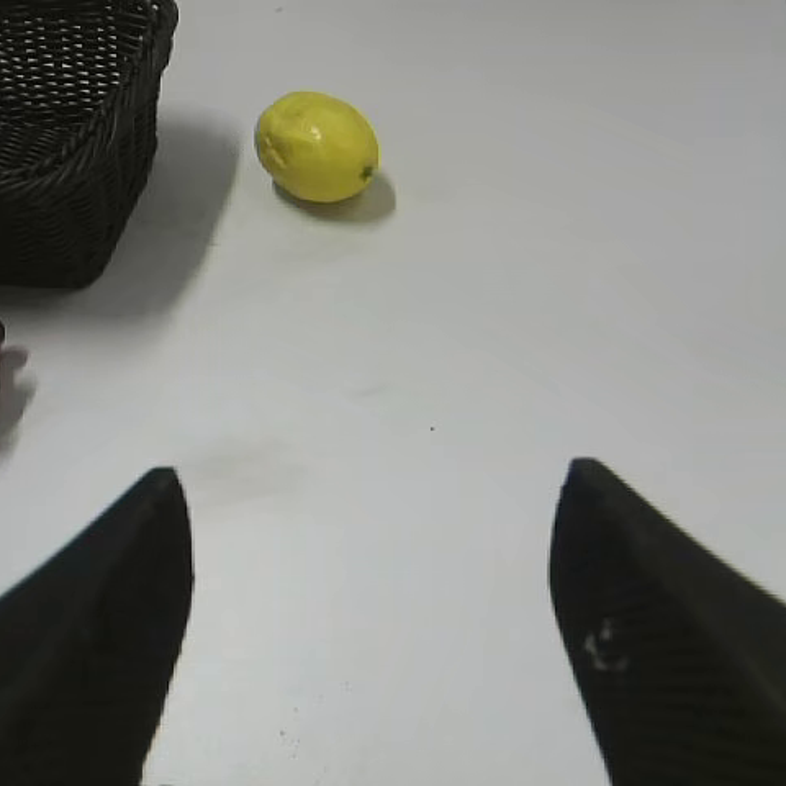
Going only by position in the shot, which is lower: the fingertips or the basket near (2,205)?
The fingertips.
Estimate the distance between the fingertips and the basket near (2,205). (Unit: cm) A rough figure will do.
Roughly 36 cm.
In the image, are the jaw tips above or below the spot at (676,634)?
Above.
